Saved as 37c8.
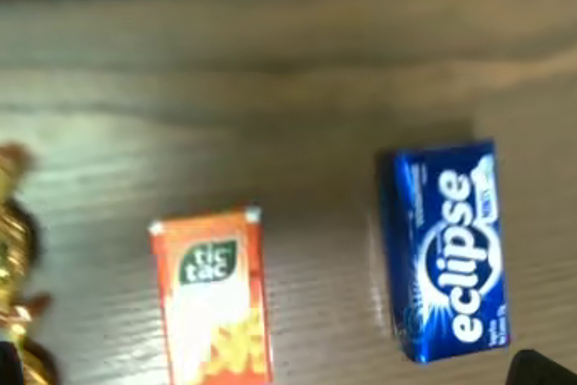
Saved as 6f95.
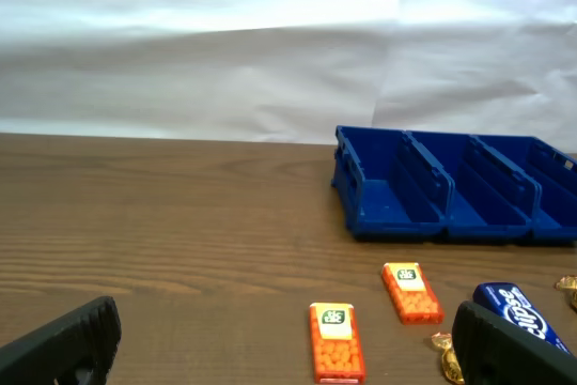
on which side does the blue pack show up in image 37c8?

right

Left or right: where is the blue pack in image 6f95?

right

